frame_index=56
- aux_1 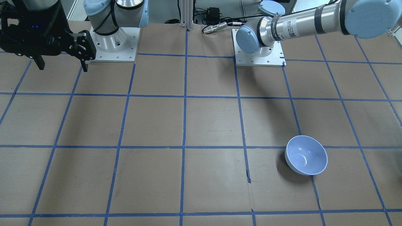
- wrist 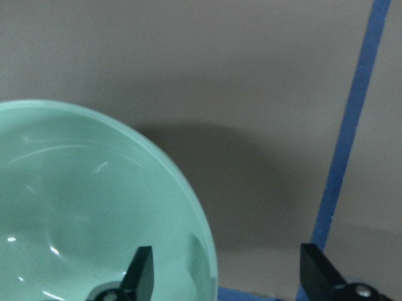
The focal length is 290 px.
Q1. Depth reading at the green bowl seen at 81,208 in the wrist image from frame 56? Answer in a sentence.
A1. The depth is 0.189 metres.

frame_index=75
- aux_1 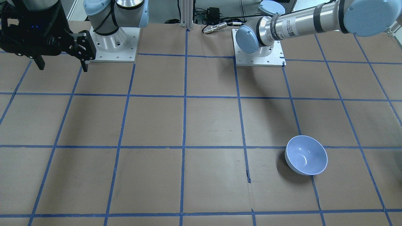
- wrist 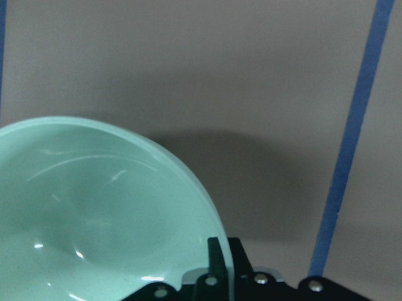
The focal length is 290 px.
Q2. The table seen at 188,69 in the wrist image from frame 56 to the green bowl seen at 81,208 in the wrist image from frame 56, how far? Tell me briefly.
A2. Roughly 0.112 metres in a straight line.

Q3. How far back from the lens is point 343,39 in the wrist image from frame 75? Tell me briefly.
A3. 0.176 metres from the camera.

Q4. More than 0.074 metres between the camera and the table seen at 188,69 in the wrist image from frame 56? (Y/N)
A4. Y

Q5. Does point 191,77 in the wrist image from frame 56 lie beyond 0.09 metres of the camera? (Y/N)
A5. Y

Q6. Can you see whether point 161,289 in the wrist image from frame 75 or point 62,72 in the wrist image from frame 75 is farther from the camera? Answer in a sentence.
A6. Point 62,72 in the wrist image from frame 75 is further away.

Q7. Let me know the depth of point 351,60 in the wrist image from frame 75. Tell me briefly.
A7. About 0.177 metres.

